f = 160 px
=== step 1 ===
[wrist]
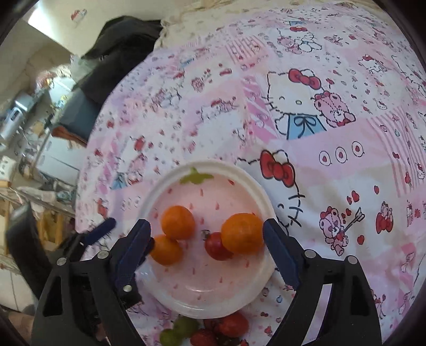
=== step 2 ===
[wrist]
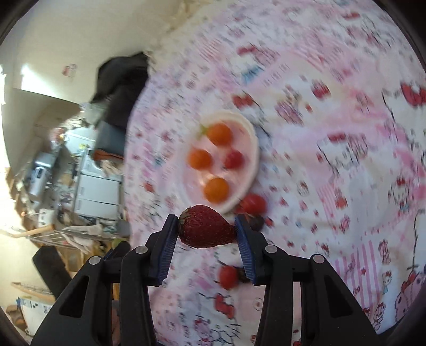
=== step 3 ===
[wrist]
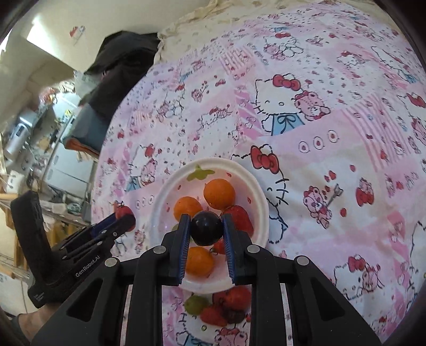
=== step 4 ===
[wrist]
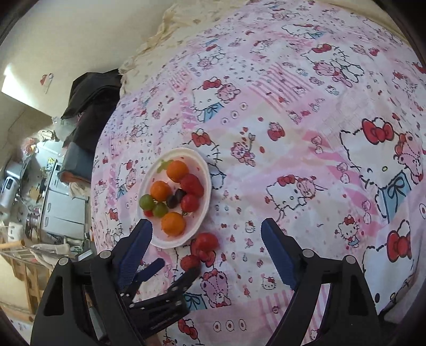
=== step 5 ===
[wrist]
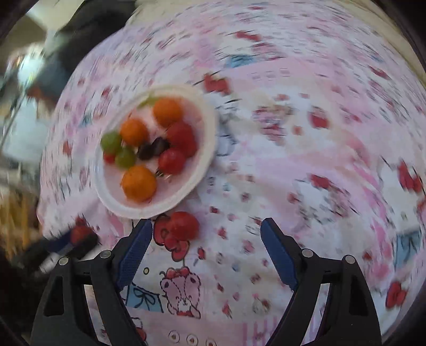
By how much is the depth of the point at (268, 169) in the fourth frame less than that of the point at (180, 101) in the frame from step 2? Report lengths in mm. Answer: 247
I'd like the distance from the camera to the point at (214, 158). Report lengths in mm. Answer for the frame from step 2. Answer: 321
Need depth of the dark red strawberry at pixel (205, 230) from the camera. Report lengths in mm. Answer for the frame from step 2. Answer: 114
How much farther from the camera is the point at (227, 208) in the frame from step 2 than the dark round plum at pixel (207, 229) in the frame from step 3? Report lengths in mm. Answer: 132
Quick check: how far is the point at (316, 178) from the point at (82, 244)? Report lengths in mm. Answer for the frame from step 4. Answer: 2754
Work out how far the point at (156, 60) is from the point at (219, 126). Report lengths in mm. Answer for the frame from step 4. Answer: 861
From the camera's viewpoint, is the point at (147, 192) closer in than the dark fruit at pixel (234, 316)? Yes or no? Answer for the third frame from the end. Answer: No
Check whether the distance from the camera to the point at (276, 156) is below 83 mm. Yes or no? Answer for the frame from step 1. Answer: No
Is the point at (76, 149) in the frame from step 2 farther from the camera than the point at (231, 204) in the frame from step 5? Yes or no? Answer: Yes
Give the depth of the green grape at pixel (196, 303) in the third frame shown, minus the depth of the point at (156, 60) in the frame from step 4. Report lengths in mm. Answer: -615
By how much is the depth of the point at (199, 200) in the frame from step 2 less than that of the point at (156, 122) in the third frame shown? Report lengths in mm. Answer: 87
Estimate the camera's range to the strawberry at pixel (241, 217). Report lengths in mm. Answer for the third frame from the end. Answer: 194
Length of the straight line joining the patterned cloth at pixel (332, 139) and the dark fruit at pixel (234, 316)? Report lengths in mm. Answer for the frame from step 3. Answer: 250
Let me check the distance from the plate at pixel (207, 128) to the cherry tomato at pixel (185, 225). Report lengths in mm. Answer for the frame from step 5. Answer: 110
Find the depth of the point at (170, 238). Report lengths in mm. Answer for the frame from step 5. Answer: 173
